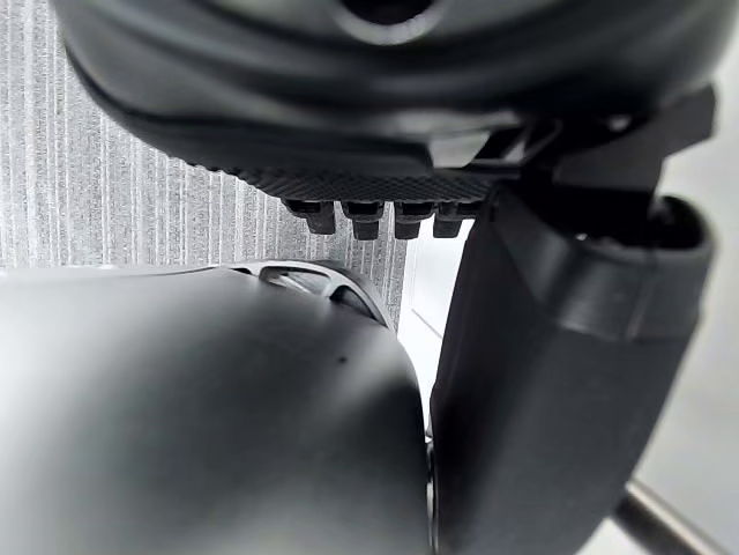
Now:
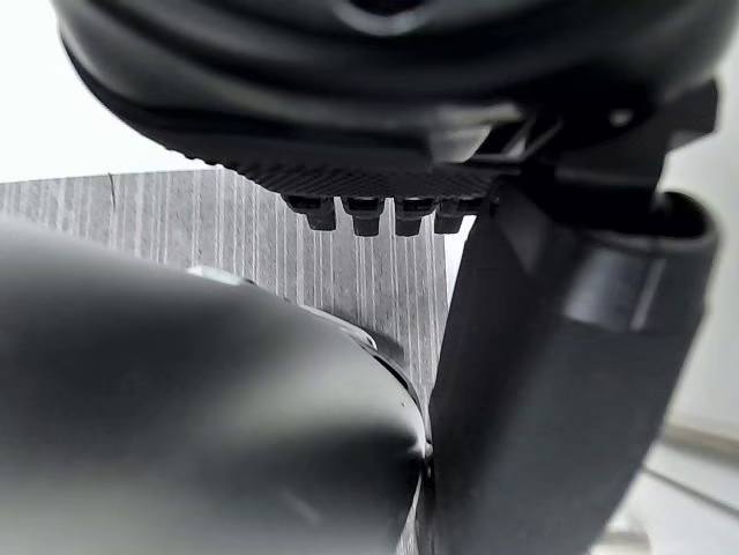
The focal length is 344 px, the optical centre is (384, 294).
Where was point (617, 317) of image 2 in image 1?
on the gripper
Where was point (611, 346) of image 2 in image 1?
on the gripper
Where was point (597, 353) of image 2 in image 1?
on the gripper
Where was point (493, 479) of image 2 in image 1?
on the gripper
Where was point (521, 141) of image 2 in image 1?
on the gripper
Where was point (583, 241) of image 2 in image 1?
on the gripper
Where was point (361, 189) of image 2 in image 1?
on the gripper
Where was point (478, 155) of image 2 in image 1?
on the gripper
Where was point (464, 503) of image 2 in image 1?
on the gripper
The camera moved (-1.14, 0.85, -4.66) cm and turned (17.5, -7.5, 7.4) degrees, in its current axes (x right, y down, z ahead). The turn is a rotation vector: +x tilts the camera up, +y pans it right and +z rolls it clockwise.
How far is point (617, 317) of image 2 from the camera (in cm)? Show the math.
Match in image 1: it moves with the camera, so can't triangulate
Estimated depth ≈ 4.1 cm
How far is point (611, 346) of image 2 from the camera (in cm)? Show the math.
Match in image 1: it moves with the camera, so can't triangulate
Estimated depth ≈ 4.2 cm
